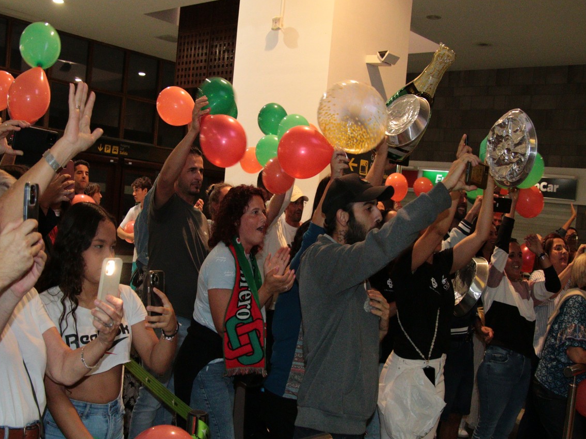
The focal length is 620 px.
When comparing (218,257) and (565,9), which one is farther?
(565,9)

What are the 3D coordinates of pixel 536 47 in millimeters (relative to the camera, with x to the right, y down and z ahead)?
(3662, -2588, 9433)

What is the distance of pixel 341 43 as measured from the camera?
4.58m

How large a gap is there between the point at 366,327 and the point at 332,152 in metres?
1.14

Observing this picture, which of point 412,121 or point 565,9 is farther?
point 565,9

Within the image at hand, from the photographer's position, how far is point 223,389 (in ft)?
8.74

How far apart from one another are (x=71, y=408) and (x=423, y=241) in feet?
5.64

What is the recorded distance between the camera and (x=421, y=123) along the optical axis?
3199 millimetres

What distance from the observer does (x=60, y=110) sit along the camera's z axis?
464 inches

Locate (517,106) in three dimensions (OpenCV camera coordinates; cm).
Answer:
(385, -194, 1072)

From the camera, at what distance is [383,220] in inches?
118

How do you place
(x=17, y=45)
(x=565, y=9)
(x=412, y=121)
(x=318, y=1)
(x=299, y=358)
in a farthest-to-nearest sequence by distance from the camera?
(x=17, y=45), (x=565, y=9), (x=318, y=1), (x=412, y=121), (x=299, y=358)

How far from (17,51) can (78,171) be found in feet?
20.2

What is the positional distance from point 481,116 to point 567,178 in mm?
1920

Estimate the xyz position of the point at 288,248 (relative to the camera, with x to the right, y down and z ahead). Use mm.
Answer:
(-18, 117, 2458)

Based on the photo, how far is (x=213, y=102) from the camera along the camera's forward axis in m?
3.48

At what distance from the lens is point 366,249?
6.71ft

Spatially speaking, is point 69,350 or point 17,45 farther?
point 17,45

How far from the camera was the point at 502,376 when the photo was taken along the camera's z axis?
377 centimetres

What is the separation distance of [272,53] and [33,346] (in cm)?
356

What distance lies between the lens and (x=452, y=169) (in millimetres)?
2278

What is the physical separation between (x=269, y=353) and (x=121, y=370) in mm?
947

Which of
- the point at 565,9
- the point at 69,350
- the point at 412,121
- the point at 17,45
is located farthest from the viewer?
the point at 17,45
